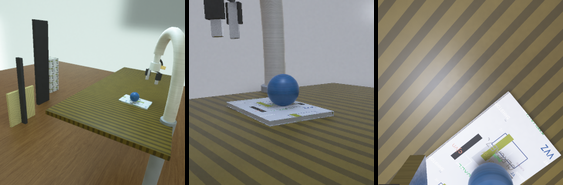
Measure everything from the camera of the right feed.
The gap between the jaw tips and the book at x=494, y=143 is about 16 centimetres.
